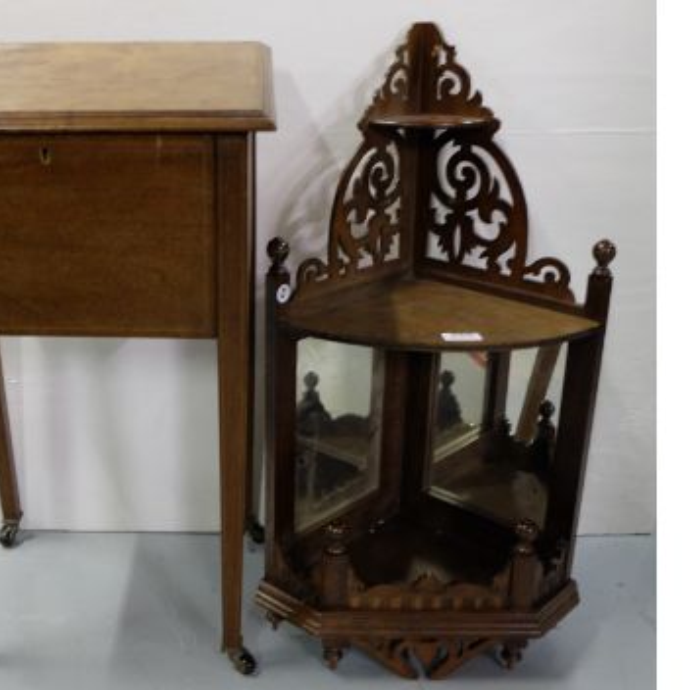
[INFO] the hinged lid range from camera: 1.50 m
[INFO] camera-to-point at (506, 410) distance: 1.78 m
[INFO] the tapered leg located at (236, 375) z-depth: 1.55 m
